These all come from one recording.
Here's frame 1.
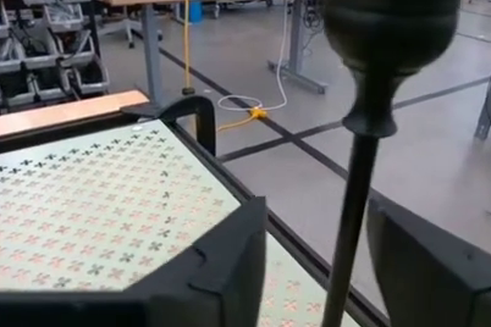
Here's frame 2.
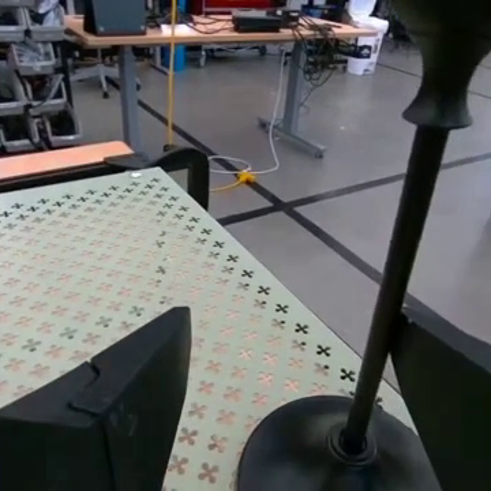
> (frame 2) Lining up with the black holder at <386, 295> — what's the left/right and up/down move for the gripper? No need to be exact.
right 0.02 m, up 0.01 m
